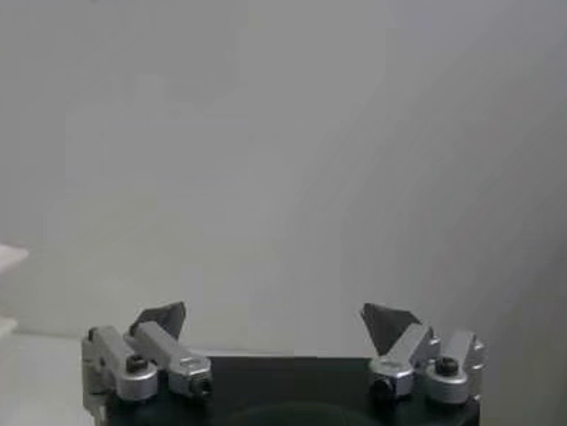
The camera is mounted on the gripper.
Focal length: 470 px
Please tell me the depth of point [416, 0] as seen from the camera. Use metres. Roughly 0.588 metres
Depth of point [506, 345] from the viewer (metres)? Roughly 0.665 metres
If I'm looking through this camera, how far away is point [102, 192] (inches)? Roughly 24.5 inches
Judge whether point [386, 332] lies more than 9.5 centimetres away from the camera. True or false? True
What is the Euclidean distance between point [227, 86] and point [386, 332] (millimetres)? Roughly 466 millimetres
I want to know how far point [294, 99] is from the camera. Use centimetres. Roughly 60.4 centimetres
